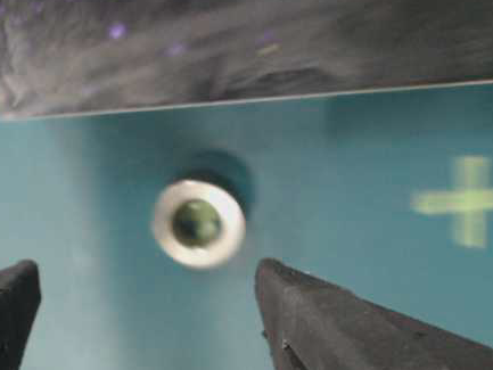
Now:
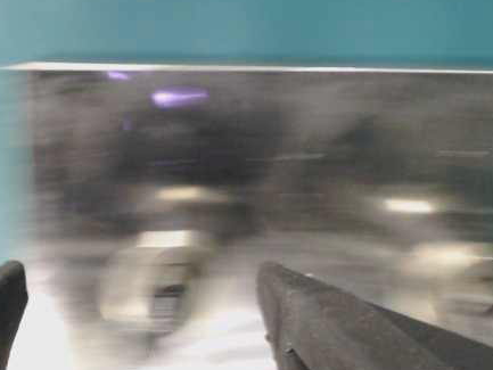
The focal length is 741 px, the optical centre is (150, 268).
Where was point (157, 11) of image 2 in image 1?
out of view
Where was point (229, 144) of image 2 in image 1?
out of view
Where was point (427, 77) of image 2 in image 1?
out of view
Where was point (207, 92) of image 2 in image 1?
out of view
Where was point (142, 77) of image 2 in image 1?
out of view
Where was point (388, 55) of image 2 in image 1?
out of view
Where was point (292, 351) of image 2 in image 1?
on the gripper
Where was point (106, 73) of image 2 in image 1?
out of view
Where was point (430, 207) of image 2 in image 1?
out of view
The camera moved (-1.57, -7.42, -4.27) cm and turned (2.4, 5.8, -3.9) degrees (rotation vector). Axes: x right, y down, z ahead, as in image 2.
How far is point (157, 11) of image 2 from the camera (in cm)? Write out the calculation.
In image 1: out of view, so can't triangulate
Estimated depth: about 20.4 cm
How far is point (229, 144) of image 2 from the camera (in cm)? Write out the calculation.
In image 1: out of view, so can't triangulate
Estimated depth: about 19.3 cm
